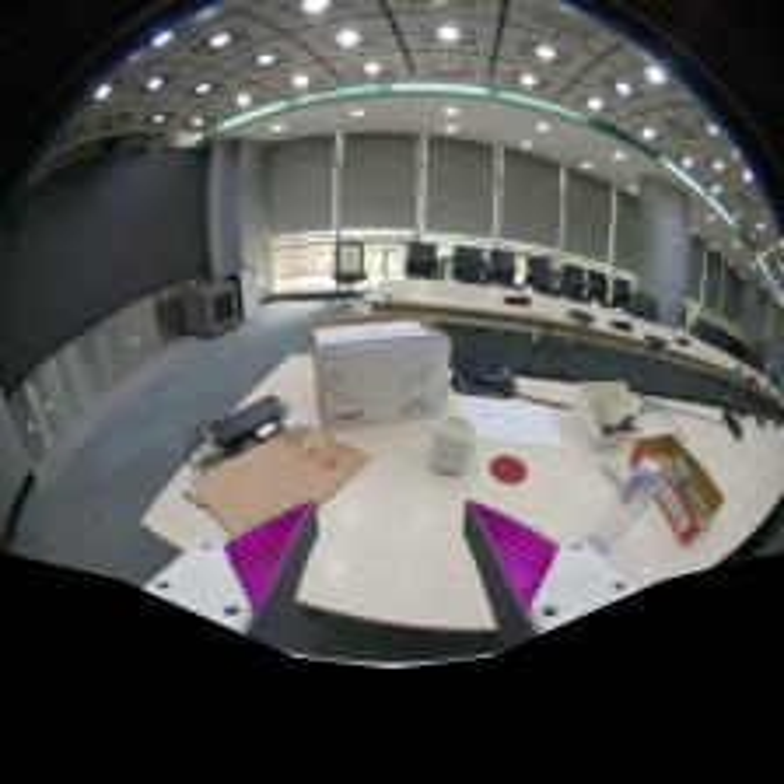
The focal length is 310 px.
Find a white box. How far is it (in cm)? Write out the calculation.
Position in the image: (379, 369)
Endpoints: (315, 380), (444, 367)
Size in pixels = sqrt((444 - 315)^2 + (380 - 367)^2) = 130 px
Physical size ≈ 30.5 cm
Distance = focal length * physical size / size in pixels = 310 * 30.5 / 130 = 72.7 cm
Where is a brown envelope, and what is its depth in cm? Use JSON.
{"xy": [274, 477], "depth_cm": 59.4}
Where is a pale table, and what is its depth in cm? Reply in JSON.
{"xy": [386, 526], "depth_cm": 51.1}
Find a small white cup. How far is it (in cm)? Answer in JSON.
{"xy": [453, 446], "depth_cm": 58.9}
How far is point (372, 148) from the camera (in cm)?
398.6
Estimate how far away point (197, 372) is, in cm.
273.3
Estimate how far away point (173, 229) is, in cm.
271.1
